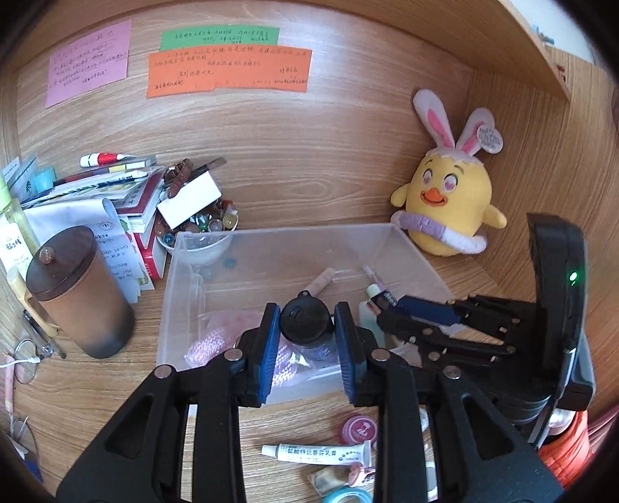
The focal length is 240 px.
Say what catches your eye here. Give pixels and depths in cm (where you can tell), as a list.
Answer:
- black cap [305, 321]: 10.5 cm
- yellow plush chick [444, 201]: 30.5 cm
- clear plastic bin [181, 286]
- brown lidded cup [77, 290]
- pink tin [357, 430]: 15.1 cm
- ointment tube [317, 453]: 13.1 cm

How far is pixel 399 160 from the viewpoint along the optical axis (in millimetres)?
380

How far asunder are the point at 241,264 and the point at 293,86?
0.783ft

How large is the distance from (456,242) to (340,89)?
0.880 ft

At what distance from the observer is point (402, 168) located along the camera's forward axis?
393 millimetres

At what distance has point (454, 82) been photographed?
292 millimetres

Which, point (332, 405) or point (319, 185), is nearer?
point (332, 405)

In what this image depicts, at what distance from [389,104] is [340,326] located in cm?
35.2

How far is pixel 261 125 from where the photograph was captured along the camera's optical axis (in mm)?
279

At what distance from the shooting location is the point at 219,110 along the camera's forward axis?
0.247m

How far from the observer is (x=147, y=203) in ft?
0.661

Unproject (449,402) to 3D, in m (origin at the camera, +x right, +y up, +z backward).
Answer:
(0.040, -0.044, -0.049)

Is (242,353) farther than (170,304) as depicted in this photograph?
No

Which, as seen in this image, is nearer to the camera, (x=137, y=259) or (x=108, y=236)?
(x=108, y=236)

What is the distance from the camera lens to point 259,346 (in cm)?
8.1

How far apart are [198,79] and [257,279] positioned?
264 mm

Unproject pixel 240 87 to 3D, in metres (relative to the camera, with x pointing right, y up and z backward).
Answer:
(-0.086, 0.202, -0.236)

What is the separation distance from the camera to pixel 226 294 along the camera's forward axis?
0.263m
